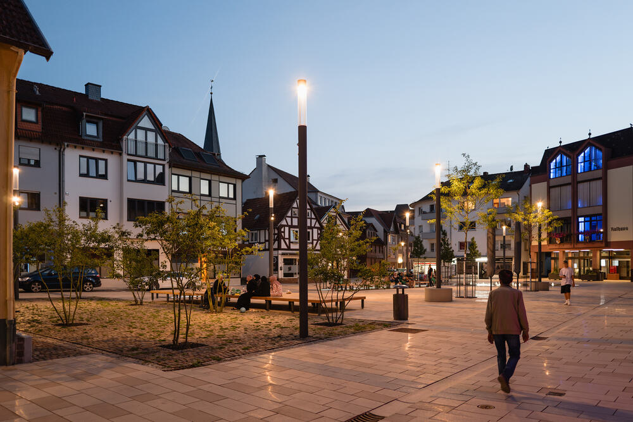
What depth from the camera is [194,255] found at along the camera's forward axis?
423 inches

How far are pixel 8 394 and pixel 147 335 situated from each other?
550cm

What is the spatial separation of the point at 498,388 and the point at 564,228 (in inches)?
2263

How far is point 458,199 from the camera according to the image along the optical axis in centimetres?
3017

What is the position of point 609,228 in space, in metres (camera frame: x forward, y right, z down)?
(53.34, 31.04, 1.88)

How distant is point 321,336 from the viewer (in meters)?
11.7

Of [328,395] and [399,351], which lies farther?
[399,351]

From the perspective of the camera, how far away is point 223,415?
574 cm

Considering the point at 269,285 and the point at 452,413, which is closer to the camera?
the point at 452,413

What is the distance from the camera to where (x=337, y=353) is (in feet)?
31.3

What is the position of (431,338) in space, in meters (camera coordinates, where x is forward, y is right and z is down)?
(11.37, 2.59, 2.88)

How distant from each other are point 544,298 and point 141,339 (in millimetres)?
20451

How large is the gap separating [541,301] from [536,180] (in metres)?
43.6

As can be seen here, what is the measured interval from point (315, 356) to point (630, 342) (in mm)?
7084

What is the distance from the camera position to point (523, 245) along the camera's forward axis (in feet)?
231

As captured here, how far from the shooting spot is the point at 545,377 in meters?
7.61

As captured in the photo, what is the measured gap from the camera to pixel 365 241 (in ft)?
44.9

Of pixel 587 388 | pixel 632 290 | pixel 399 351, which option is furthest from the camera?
pixel 632 290

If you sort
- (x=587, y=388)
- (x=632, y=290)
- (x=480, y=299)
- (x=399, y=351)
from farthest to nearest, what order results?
(x=632, y=290), (x=480, y=299), (x=399, y=351), (x=587, y=388)

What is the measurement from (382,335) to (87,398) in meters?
7.19

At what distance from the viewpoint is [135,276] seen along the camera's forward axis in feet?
57.7

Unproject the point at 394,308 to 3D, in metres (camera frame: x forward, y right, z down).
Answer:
(14.78, 2.27, 2.86)

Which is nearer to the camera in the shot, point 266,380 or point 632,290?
point 266,380
